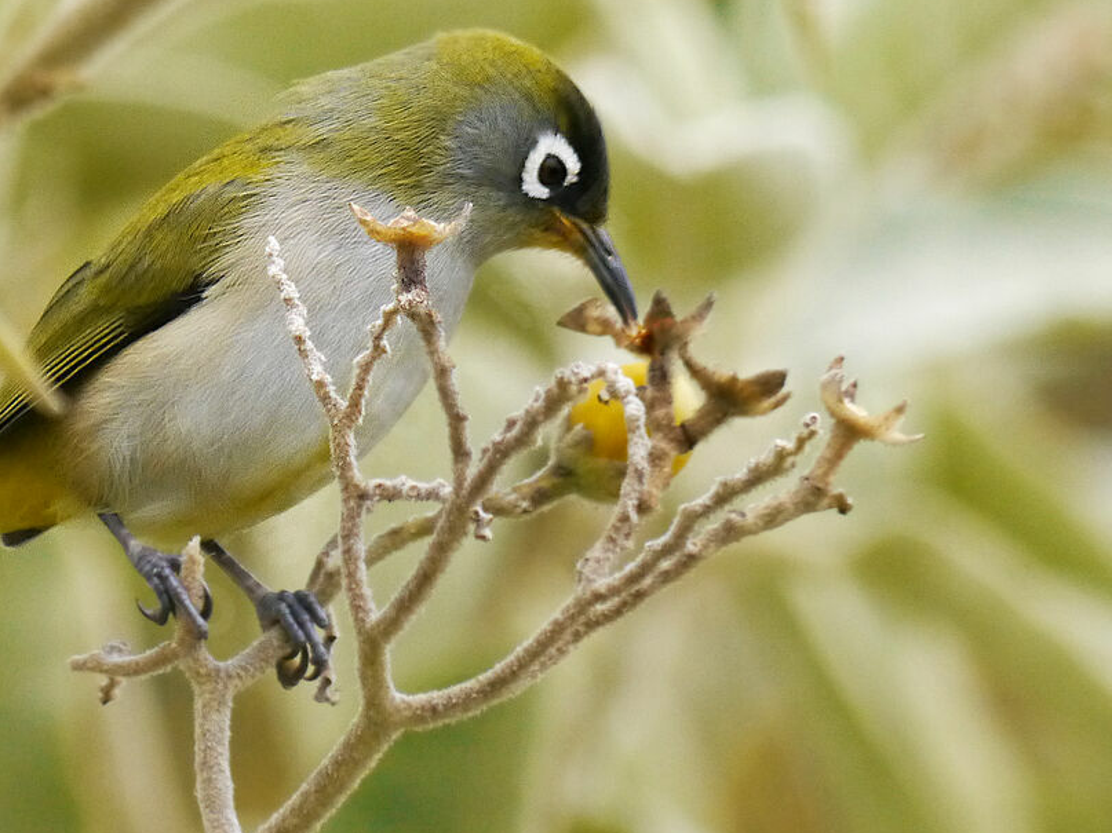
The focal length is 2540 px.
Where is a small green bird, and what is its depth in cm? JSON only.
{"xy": [228, 342], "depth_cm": 27.6}
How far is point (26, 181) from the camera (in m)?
0.396
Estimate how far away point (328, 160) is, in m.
0.290
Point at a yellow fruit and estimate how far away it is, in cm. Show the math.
Location: (615, 420)
Endpoints: (569, 427), (699, 395)
Size in the image = sqrt((699 - 569)**2 + (427 - 395)**2) = 134 px
Real size ~ 1.3 cm
Distance from the camera = focal length * real size / size in the image = 2540 * 1.3 / 134 = 24.6 cm
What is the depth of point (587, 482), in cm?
24.7
